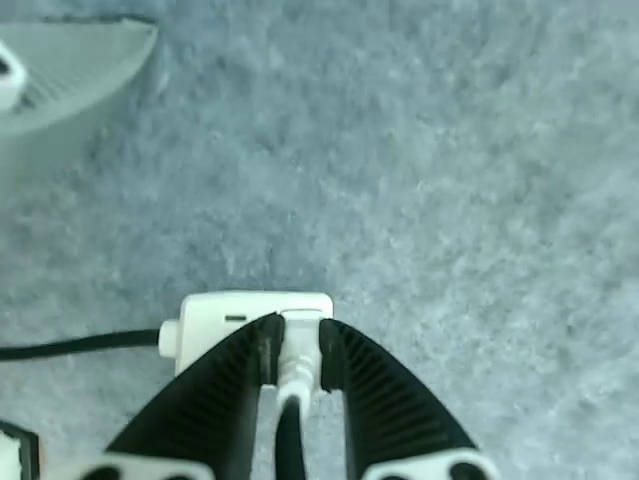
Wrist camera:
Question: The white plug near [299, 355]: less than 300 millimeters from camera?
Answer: Yes.

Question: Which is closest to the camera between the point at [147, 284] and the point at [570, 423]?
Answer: The point at [147, 284].

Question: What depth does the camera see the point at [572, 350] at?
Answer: 143 millimeters.

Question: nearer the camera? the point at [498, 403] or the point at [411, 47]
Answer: The point at [411, 47].

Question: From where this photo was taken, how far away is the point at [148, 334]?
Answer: 145 millimeters.

